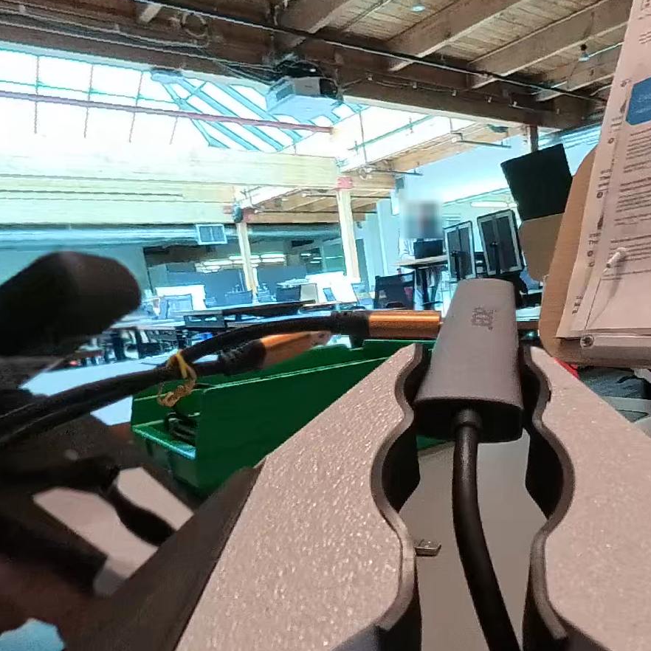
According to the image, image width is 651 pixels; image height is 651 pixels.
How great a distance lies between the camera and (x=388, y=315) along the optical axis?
0.177 m

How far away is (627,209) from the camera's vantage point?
0.510 meters

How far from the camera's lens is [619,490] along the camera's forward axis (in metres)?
0.078

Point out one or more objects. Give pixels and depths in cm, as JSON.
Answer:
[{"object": "dark grey adapter block", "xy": [476, 356], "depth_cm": 13.3}, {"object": "green bin", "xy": [254, 409], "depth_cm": 50.4}, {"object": "orange-sleeved plug", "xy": [404, 323], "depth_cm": 17.4}]

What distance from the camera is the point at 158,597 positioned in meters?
0.076
